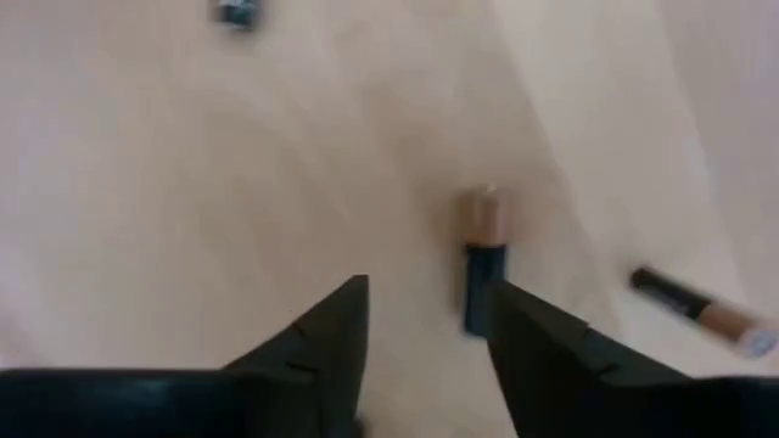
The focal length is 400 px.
Q: Camera view: the copper-and-black battery at column 480, row 258 left or right of the gripper? Reply in plain English.
A: I'd say right.
Q: Along the gripper's forward direction, how far do the fingertips have left to the copper-and-black battery at column 480, row 258, in meters? Reply in plain English.
A: About 0.018 metres.
